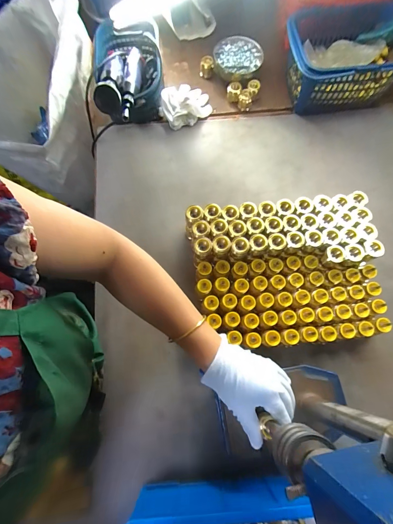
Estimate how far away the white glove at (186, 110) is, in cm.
58.9
